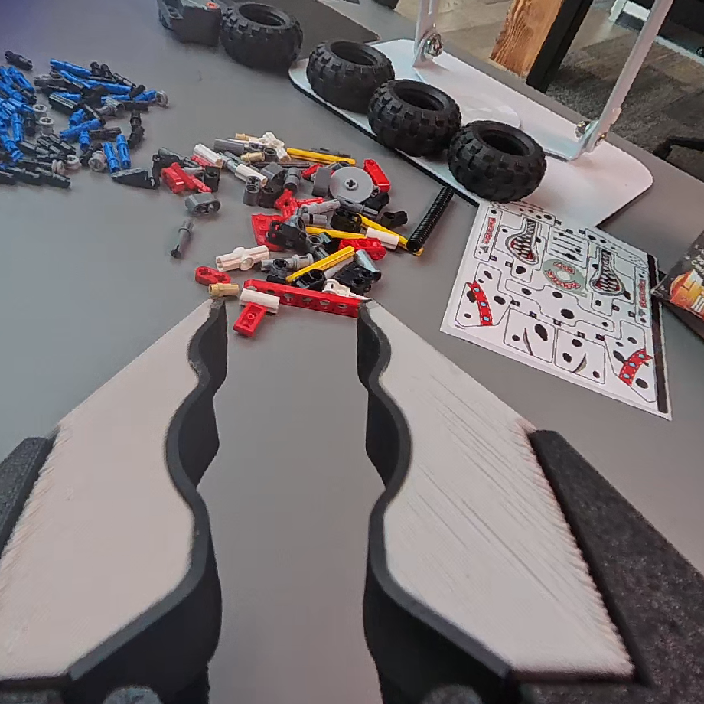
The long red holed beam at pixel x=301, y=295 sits 26.3 cm from the camera.
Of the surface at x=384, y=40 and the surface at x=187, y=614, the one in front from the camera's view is the surface at x=187, y=614.
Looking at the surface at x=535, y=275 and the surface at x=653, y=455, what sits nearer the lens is the surface at x=653, y=455.
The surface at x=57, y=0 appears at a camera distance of 41.3 cm.
